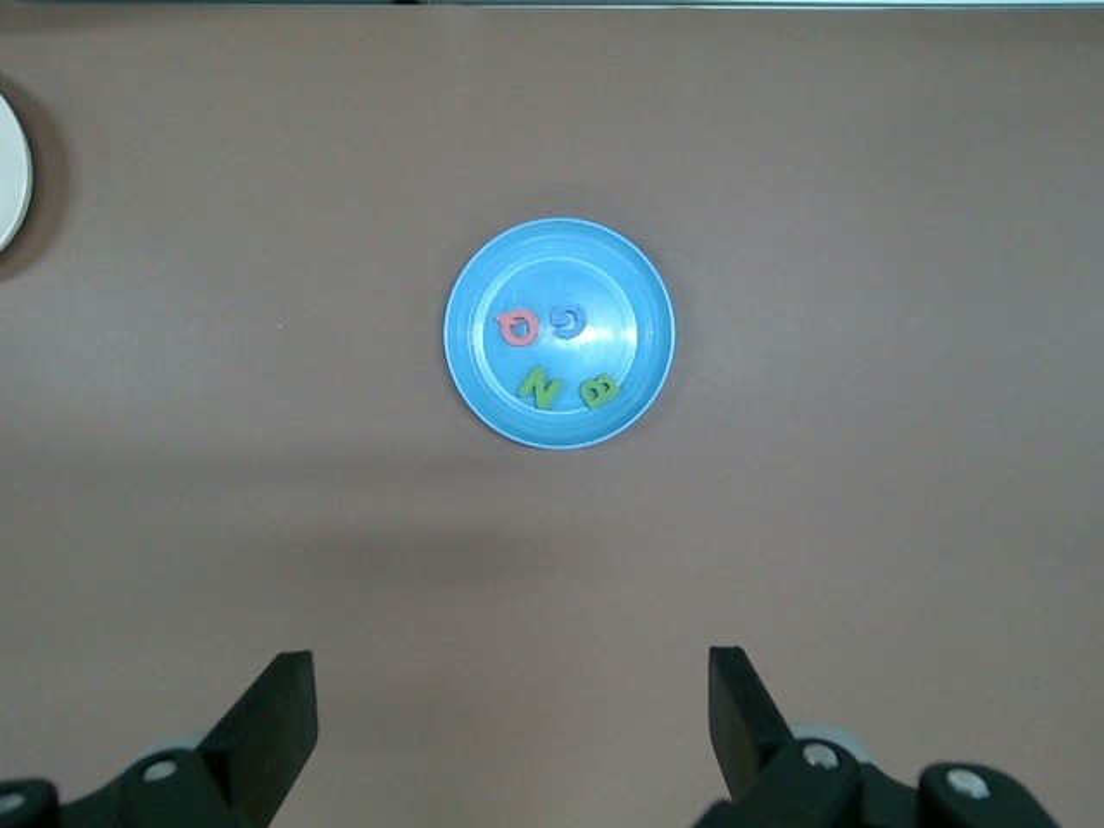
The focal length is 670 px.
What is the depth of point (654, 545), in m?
0.60
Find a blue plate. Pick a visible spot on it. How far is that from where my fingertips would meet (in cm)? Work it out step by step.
Where the fingertips would meet: at (512, 659), depth ≈ 16.4 cm
Blue plate: at (561, 314), depth ≈ 58.8 cm
Forward = object depth - fingertip depth = 58.8 - 16.4 = 42.4 cm
Right of the fingertips ≈ 1.5 cm
Down from the fingertips ≈ -14.9 cm
Straight-line distance = sqrt(forward^2 + right^2 + down^2) = sqrt(42.4^2 + 1.5^2 + (-14.9)^2) = 45.0 cm
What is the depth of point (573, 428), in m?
0.59
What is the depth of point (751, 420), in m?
0.60
